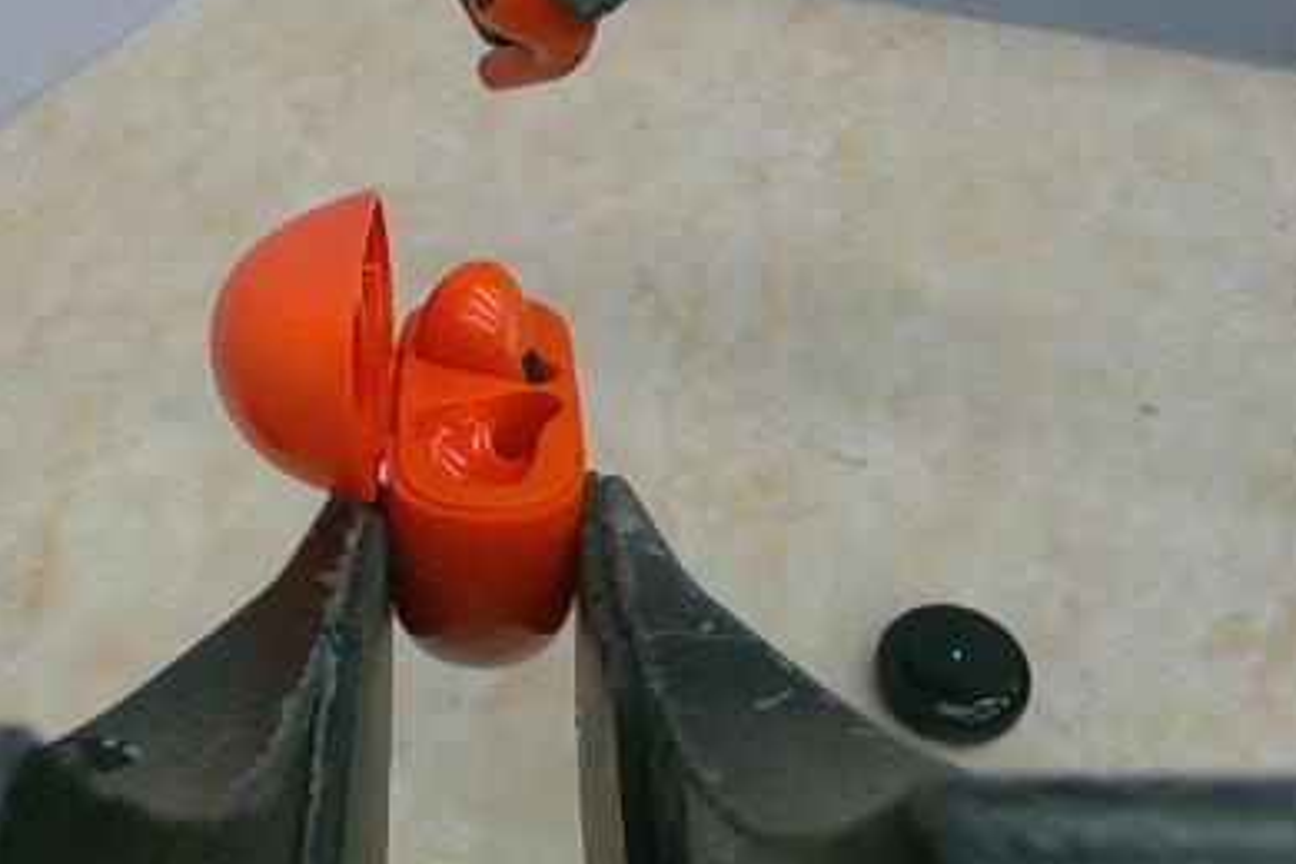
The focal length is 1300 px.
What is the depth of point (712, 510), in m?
0.497
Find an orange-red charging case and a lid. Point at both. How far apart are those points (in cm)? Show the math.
Orange-red charging case: pixel (450, 417), depth ≈ 13.5 cm
Lid: pixel (304, 324), depth ≈ 12.4 cm
Offset across the image ≈ 1.7 cm
Depth offset = 13.5 − 12.4 = 1.1 cm
Distance = √(offset across the image² + depth offset²) = √(1.7² + 1.1²) = 2.0 cm
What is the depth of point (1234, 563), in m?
0.458
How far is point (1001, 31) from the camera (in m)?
0.731
